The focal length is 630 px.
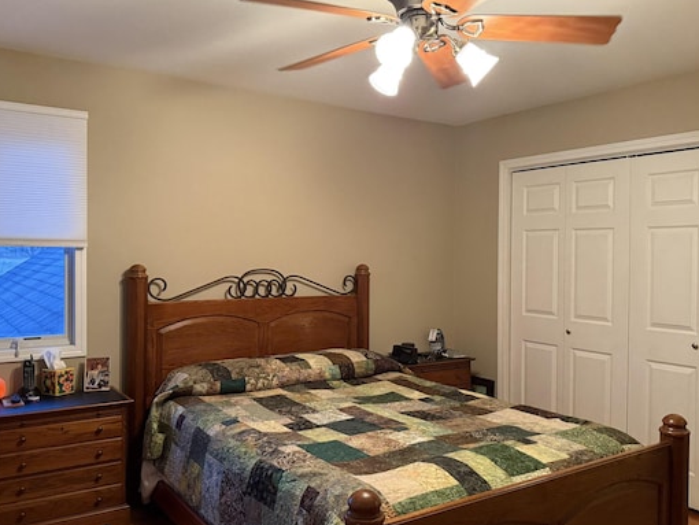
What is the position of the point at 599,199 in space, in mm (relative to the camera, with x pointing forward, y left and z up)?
(3990, -1590, 401)

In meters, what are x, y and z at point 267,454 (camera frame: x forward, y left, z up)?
(2.37, 0.31, -0.73)

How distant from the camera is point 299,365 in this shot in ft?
11.8

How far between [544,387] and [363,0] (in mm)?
2956

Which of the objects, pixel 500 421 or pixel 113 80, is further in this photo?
pixel 113 80

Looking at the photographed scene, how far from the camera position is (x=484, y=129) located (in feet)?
15.5

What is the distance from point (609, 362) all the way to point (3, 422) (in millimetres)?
3404

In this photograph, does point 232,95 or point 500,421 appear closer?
point 500,421

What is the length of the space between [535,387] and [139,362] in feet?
8.81

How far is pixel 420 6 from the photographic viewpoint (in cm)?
214

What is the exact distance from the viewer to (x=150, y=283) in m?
3.60

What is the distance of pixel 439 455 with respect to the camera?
7.53 feet

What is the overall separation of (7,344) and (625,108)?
376 centimetres

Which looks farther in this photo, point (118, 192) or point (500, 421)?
point (118, 192)

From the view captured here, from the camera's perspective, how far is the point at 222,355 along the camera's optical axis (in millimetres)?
3745

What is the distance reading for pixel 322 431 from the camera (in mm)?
2675

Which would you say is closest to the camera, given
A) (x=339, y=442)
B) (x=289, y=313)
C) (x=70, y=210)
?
(x=339, y=442)

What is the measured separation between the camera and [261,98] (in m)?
4.00

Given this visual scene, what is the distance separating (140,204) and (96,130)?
0.46m

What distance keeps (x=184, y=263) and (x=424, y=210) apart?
1.94 meters

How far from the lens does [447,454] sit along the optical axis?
2310 millimetres

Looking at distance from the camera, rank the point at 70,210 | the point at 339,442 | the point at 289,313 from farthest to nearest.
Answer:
the point at 289,313 → the point at 70,210 → the point at 339,442

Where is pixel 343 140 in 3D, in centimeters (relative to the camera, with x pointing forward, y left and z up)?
(436, 4, 85)
